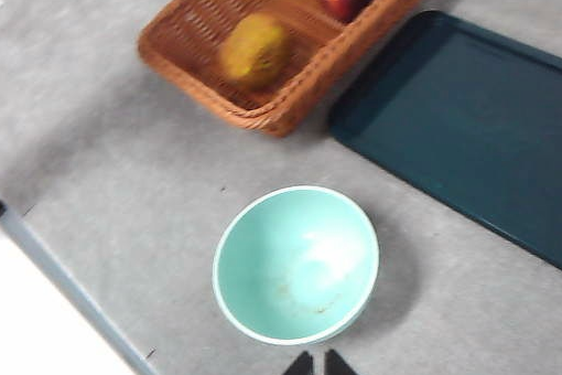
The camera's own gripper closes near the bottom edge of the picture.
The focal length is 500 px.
fingertips to the yellow-brown fruit at x=254, y=49 along approach axis = 368 mm
required lateral move for the bowl at x=296, y=264 = left
the yellow-brown fruit at x=254, y=49 left-right relation to gripper = left
tool tip to the bowl at x=296, y=264 along axis = 267 mm
